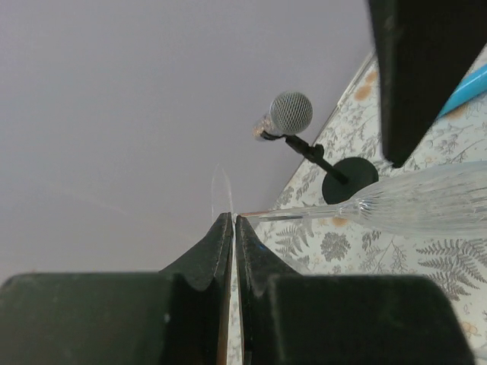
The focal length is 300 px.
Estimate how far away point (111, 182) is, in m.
0.58
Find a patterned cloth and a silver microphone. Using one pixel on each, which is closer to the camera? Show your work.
Patterned cloth: at (335, 246), depth ~ 55.9 cm
Silver microphone: at (290, 115), depth ~ 34.8 cm
Comparison: 34.8 < 55.9
Closer: silver microphone
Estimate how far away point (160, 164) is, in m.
0.61
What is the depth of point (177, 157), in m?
0.62
